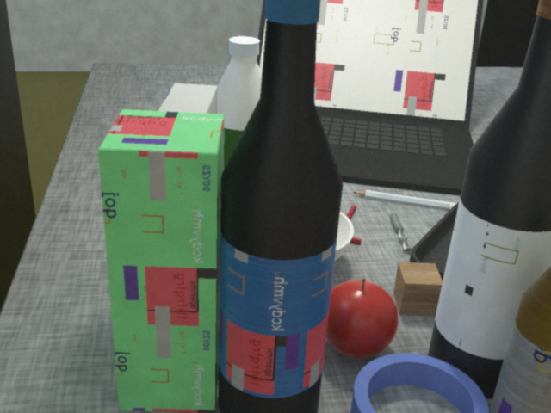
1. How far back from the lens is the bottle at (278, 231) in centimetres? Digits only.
37.6
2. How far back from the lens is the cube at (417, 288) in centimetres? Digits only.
57.9
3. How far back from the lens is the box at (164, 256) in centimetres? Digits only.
41.0
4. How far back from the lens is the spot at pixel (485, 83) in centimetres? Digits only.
128.7
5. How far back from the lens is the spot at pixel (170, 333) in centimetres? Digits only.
43.8
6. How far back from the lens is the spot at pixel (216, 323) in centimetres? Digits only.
44.4
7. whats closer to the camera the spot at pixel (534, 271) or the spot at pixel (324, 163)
spot at pixel (324, 163)
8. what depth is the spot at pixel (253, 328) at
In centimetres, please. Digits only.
41.1
